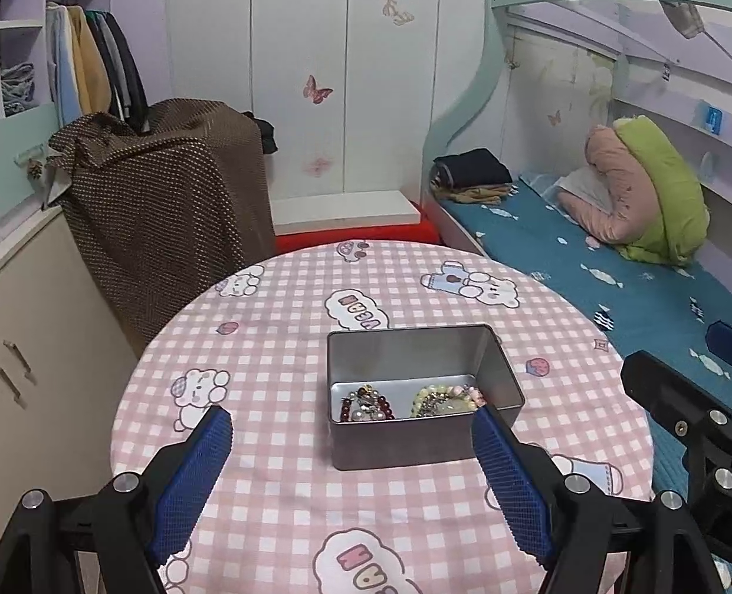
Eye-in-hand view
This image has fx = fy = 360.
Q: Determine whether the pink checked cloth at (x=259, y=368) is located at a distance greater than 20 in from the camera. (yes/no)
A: no
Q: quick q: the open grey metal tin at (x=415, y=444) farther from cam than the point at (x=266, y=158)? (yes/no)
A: no
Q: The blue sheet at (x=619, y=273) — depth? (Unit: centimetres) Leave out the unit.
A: 109.9
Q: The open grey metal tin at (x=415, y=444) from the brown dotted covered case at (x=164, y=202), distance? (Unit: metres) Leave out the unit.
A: 0.839
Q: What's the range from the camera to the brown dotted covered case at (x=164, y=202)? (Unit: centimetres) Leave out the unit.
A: 79.3
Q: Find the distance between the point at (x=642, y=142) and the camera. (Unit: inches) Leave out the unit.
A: 43.4
